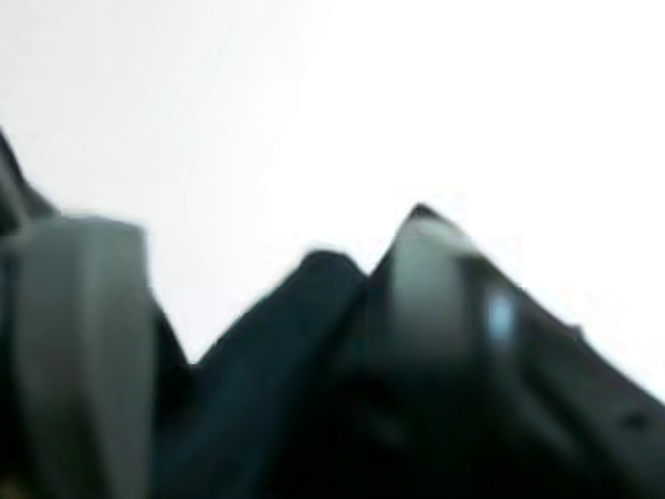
**Question:** What is the Euclidean distance between the surface at (564, 87) and the surface at (596, 24)?
**Answer:** 3.3 centimetres

**Question:** How far apart, point to point, are the surface at (436, 2) and the surface at (260, 177)?
**Answer:** 9.6 centimetres

**Question:** Depth estimate for the surface at (505, 84), please.
**Answer:** 28.8 centimetres

**Question:** Compute the depth of the surface at (260, 177) in camera coordinates.
**Answer:** 25.5 centimetres

